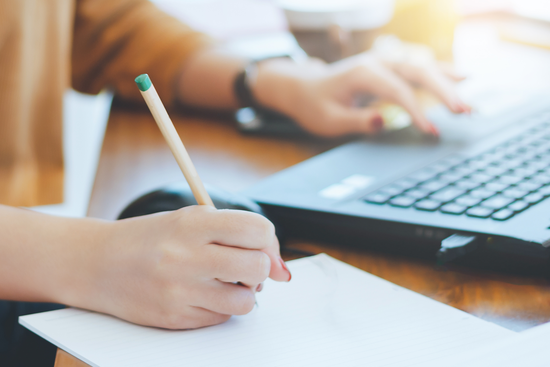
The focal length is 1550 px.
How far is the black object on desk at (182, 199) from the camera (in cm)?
112.9
